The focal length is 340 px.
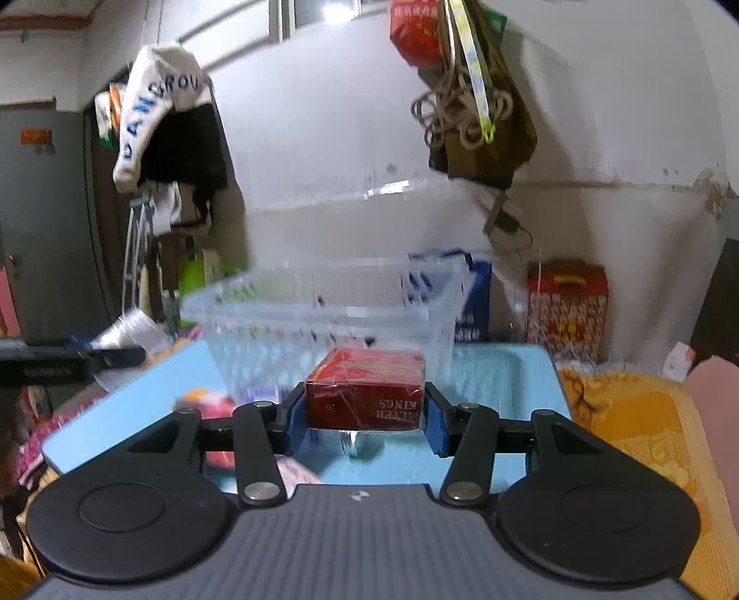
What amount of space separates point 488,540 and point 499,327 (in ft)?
3.57

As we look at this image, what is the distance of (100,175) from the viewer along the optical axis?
179.1 cm

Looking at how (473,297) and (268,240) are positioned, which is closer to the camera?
(473,297)

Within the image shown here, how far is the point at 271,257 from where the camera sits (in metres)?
1.28

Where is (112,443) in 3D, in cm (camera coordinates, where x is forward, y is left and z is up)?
(28.9, 28.5, -15.2)

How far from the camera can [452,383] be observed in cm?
36.8

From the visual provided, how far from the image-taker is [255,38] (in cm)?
101.6

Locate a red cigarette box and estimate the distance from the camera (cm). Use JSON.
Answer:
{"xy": [365, 393], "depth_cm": 11.9}

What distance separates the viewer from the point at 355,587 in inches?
1.38

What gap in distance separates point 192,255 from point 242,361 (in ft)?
4.19

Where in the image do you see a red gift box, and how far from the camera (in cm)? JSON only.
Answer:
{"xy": [568, 309], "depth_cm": 89.8}

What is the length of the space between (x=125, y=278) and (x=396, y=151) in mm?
1459

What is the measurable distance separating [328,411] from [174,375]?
433mm

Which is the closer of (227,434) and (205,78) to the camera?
(227,434)

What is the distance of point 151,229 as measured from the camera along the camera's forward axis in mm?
1508

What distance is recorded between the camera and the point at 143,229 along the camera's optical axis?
1475mm

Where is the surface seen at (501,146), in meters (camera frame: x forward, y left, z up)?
(0.685, -0.312, 0.375)

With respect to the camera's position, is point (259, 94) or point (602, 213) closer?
point (602, 213)

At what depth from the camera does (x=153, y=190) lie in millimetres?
1456
